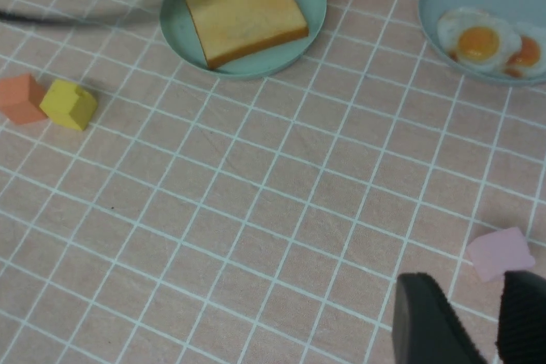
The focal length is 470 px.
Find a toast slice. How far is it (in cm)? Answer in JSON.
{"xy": [241, 26], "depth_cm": 50.8}
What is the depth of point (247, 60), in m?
0.519
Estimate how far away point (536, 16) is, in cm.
51.4
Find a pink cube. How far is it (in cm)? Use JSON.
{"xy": [499, 254], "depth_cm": 37.8}
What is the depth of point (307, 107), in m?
0.491
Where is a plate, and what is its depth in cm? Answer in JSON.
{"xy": [265, 62], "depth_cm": 51.6}
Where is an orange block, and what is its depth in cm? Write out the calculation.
Location: (21, 92)
Opposite edges: (16, 76), (26, 123)
Apparent size = √((26 - 16)² + (123 - 76)²) = 48 px
Actual size ≈ 4.8 cm
Depth = focal length · actual size / apparent size = 470 · 4.8 / 48 = 47.0 cm
